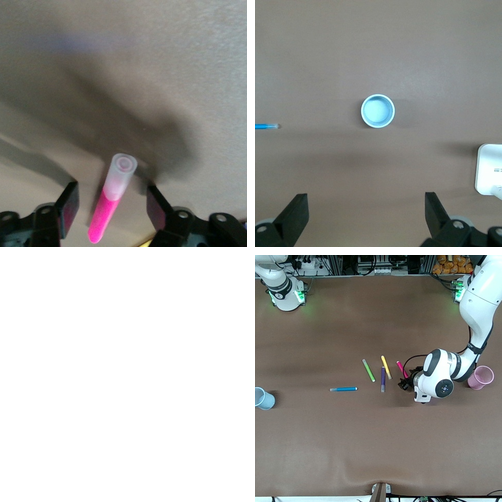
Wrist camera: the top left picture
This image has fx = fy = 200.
**Question:** Find the distance between point column 226, row 225 and the pink marker located at column 103, row 218.
**Answer:** 9.4 cm.

**Question:** Find the distance between point column 10, row 19 and point column 178, row 222.
**Answer:** 12.0 cm.

**Question:** Find the distance between point column 33, row 32 and point column 86, row 11.
**Answer:** 2.4 cm.

**Question:** Find the distance between point column 165, row 84 and point column 120, row 114.
**Answer:** 2.7 cm.

**Question:** The pink marker located at column 103, row 218 farther than point column 120, row 114 by?
**Answer:** 5.6 cm.

**Question:** Depth to point column 226, row 225, please.
**Answer:** 9.3 cm.

